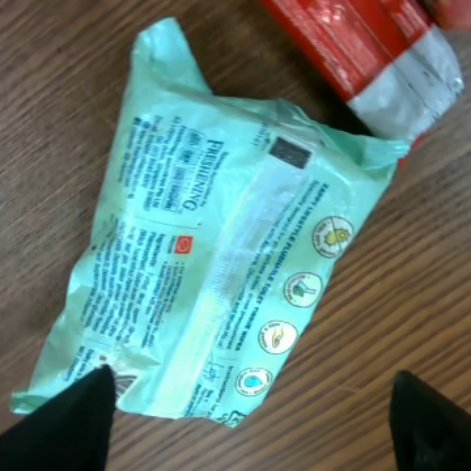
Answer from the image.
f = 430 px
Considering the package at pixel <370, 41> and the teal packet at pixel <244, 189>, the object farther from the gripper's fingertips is the package.
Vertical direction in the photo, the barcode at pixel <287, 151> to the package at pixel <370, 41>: up.
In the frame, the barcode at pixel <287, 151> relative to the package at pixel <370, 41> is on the left.
